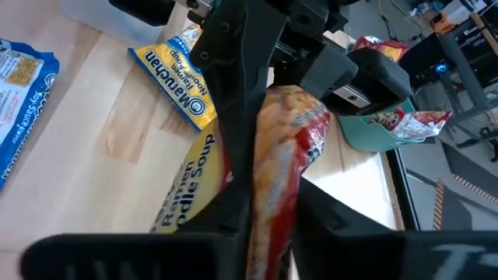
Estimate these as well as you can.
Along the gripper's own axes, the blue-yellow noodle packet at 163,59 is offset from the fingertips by 4 in left, 1 in up and 8 in forward.
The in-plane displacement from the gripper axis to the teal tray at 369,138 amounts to 8 in right and 4 in down.
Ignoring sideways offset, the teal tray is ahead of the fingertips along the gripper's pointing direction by 12 in.
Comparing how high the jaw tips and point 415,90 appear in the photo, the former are lower.
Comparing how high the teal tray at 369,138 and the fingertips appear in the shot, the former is higher.
